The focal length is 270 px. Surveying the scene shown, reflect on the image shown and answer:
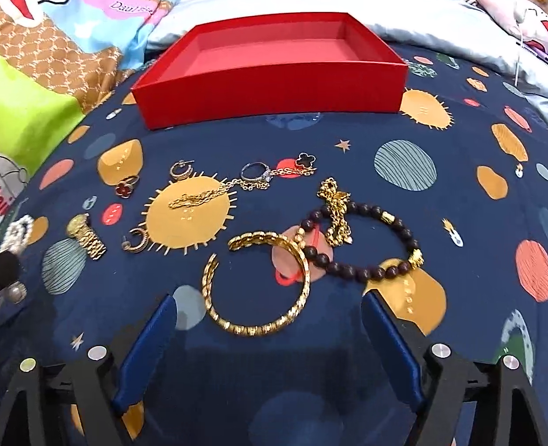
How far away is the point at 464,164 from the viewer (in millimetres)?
180

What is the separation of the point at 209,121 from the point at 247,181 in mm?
86

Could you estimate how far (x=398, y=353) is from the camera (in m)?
0.074

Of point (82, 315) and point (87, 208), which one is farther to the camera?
point (87, 208)

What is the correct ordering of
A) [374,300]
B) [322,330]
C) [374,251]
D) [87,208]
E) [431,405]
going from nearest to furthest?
[431,405] → [374,300] → [322,330] → [374,251] → [87,208]

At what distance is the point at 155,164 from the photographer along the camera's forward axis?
0.207m

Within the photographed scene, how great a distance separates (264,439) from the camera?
0.317 feet

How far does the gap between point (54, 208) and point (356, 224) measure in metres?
0.255

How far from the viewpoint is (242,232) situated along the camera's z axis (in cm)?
16.4

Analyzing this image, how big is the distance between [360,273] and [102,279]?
0.519ft

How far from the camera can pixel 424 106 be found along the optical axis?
228 millimetres

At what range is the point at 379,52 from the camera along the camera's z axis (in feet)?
0.755

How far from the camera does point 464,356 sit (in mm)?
105

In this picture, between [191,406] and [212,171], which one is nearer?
[191,406]

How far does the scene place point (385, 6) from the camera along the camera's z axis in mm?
424

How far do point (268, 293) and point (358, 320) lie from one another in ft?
0.159

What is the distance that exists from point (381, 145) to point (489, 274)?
123 mm

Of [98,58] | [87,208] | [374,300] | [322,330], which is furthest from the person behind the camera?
[98,58]

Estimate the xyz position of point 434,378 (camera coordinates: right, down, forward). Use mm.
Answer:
(48, 46, 62)

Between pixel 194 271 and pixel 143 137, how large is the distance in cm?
15.9

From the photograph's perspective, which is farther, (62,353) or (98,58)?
(98,58)

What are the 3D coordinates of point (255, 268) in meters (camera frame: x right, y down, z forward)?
(-0.010, 0.025, 0.150)

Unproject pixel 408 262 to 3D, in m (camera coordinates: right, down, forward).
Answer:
(0.074, 0.021, 0.137)
